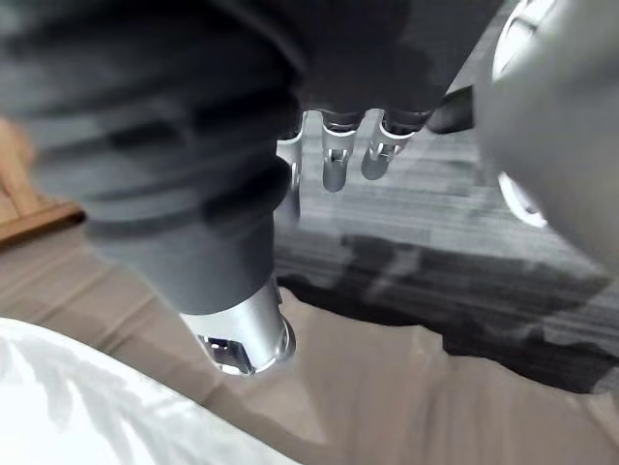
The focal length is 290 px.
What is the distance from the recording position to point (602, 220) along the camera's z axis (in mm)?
118

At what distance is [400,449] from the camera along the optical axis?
0.410 meters

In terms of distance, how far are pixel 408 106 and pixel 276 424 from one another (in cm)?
47.7

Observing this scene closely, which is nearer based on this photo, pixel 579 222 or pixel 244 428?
pixel 579 222

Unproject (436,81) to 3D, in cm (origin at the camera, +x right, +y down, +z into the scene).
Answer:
(3.9, -4.6, 8.3)

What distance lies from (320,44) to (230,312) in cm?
6.3

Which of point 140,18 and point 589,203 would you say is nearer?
point 140,18

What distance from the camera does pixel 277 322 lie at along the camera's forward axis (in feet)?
0.276

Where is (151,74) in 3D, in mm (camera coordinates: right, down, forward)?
(-22, -24, 42)

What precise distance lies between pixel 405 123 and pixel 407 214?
0.587m

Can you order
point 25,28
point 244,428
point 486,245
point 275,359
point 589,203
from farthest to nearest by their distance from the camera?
point 486,245, point 244,428, point 589,203, point 275,359, point 25,28

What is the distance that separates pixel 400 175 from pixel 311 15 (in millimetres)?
638

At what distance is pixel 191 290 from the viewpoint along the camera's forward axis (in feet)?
0.206

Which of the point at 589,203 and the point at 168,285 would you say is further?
the point at 589,203

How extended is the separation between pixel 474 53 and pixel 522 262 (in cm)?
40.8

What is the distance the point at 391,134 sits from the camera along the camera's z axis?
135 millimetres

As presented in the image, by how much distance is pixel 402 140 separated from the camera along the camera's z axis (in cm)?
14.0

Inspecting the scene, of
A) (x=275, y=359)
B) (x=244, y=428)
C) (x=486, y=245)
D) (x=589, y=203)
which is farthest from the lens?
(x=486, y=245)

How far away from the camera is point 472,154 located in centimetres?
57.3

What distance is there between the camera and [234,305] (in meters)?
0.069

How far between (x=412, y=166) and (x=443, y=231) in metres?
0.159

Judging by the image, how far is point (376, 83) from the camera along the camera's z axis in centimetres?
7.9

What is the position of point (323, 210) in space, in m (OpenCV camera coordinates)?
(0.056, -0.084, 0.746)
